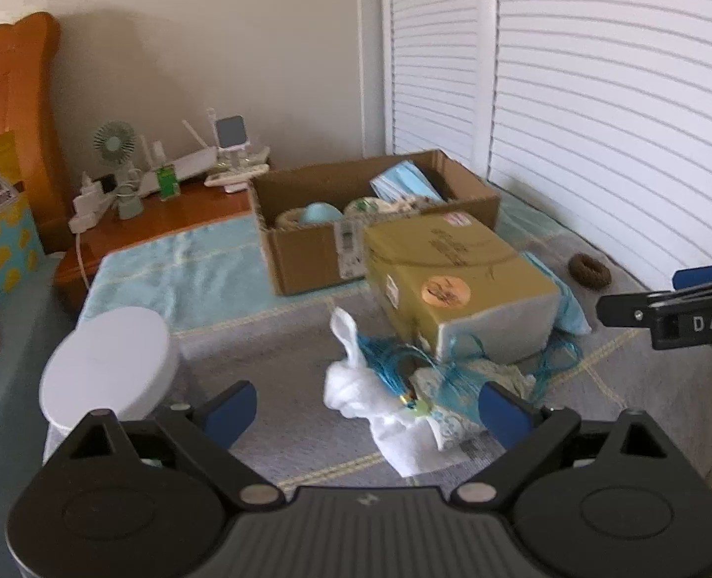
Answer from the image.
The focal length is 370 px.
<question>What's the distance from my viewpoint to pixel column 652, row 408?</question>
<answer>That's 18.7cm.</answer>
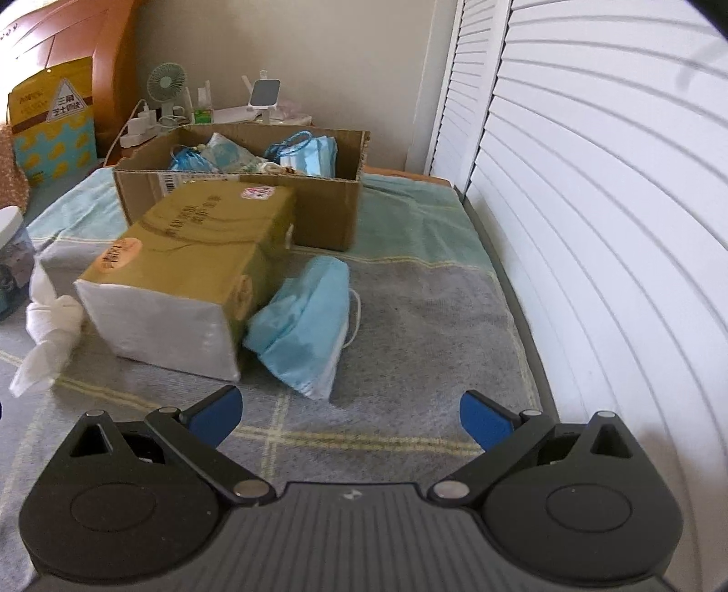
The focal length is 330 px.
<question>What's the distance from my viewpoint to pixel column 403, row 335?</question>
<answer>That's 20.2cm.</answer>
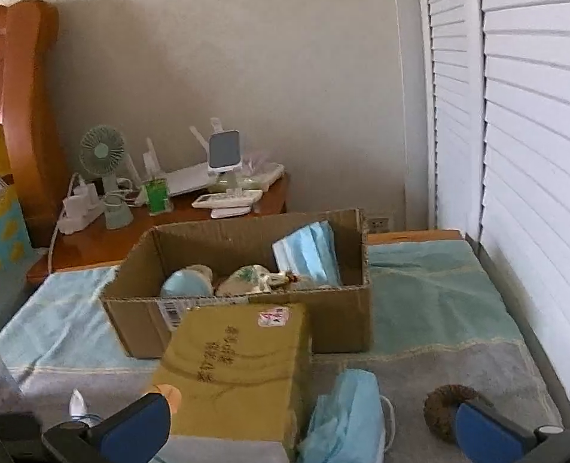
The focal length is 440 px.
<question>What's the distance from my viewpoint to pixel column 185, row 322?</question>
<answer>That's 31.6cm.</answer>
